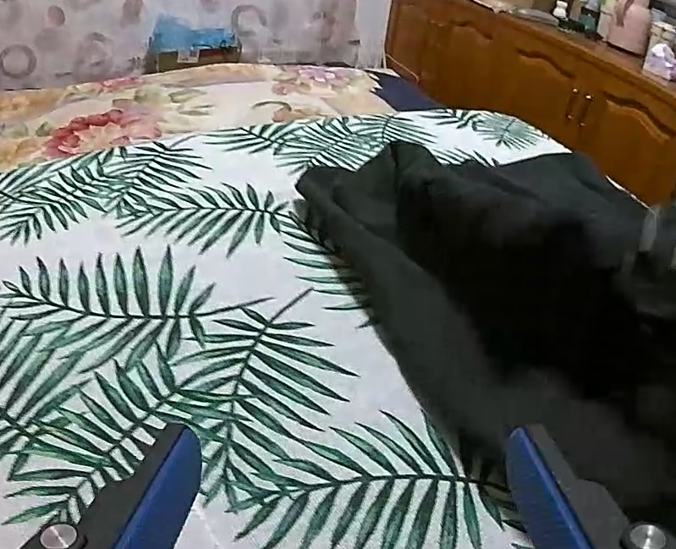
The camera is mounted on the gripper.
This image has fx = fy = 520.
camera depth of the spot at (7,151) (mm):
887
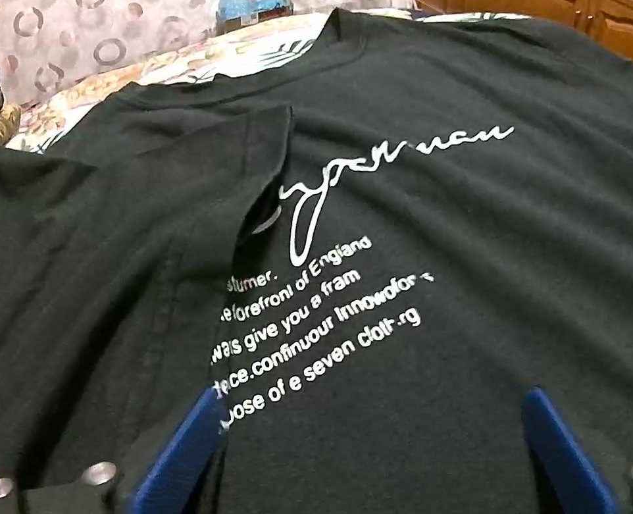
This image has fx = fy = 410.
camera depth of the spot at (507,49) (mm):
241
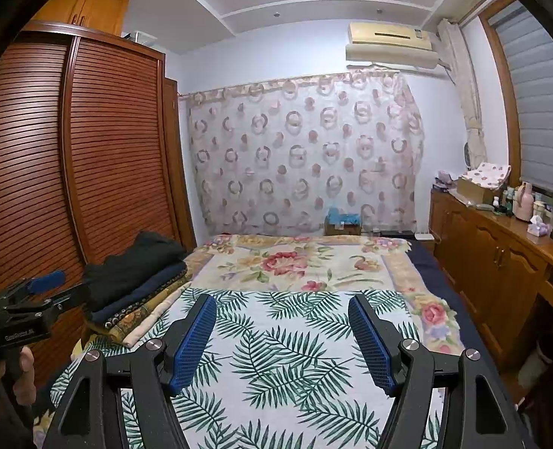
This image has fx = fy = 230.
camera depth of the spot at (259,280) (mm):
1099
